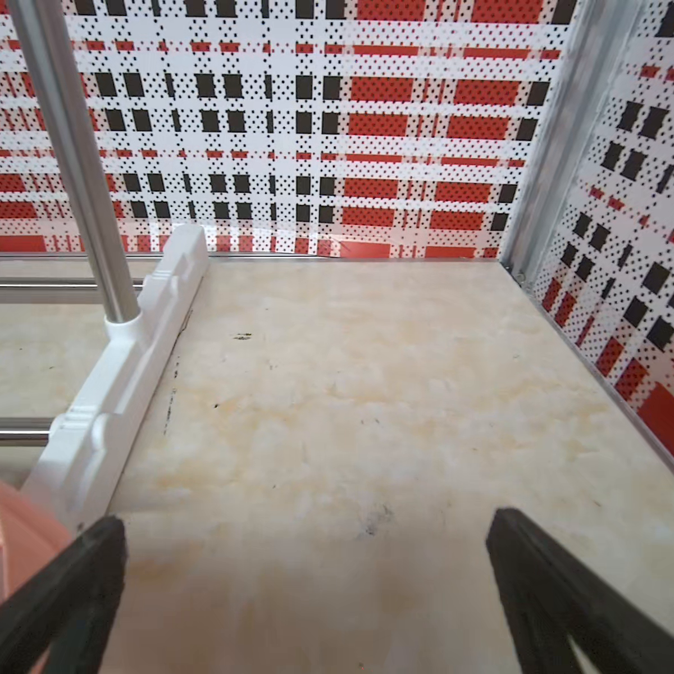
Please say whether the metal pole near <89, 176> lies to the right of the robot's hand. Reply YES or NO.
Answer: NO
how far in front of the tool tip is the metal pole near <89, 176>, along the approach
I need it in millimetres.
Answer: Approximately 168 mm.
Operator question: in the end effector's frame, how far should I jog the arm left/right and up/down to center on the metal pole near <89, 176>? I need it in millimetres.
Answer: Left: 126 mm; up: 65 mm.
